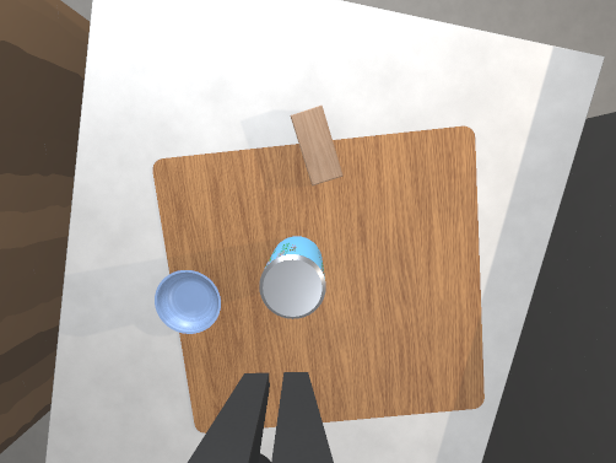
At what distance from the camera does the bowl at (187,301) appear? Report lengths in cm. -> About 45.9 cm.
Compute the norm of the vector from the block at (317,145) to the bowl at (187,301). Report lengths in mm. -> 267 mm
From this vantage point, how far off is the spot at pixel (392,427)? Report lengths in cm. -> Looks like 49.0 cm.
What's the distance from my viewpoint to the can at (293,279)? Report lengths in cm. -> 33.2 cm, roughly.
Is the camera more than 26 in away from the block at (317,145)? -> No.
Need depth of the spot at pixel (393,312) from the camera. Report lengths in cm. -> 46.3 cm from the camera.
